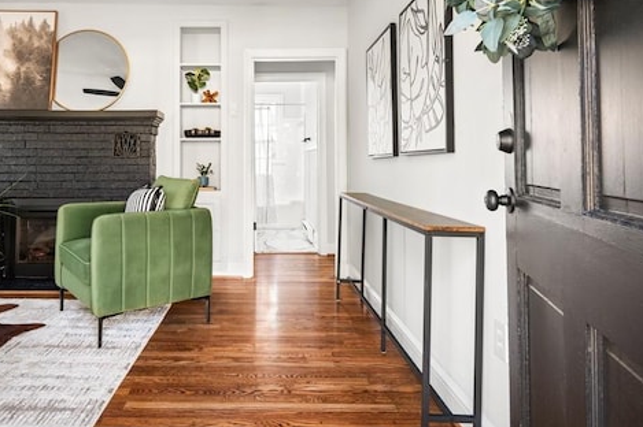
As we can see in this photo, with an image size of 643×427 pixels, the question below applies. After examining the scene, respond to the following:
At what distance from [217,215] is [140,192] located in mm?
1062

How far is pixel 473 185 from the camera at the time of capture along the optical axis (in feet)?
5.07

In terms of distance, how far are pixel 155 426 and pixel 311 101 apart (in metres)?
4.62

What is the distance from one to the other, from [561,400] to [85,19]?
169 inches

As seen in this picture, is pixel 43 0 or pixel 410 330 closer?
pixel 410 330

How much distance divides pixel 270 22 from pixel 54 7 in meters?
2.02

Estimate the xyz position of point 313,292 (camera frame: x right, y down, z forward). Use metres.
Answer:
(-0.08, 0.63, 3.32)

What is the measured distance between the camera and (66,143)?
133 inches

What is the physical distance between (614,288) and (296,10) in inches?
145

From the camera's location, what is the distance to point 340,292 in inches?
132

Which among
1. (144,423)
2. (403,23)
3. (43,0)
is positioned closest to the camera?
(144,423)

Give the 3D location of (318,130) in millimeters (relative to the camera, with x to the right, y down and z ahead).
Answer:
(-51, -992, 4755)

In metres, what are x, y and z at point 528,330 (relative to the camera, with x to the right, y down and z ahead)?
(0.44, 0.25, 0.95)

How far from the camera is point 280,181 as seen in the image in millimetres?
6384

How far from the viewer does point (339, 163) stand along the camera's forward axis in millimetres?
3816

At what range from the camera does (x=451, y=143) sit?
1.68 m

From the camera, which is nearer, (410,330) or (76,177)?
(410,330)

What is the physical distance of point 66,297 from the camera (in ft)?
9.82

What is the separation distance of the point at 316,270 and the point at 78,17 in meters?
3.29

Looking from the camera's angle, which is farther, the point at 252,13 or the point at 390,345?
the point at 252,13

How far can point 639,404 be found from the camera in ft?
2.03

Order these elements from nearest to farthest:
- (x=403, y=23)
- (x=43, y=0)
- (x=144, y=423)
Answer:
(x=144, y=423) < (x=403, y=23) < (x=43, y=0)

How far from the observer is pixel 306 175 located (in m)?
6.05
